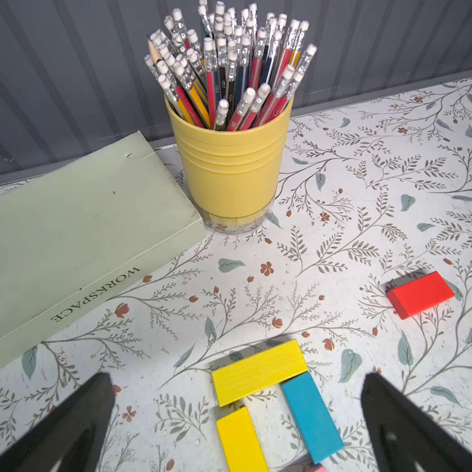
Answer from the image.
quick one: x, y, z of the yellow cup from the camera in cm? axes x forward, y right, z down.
[23.3, -0.3, -5.9]

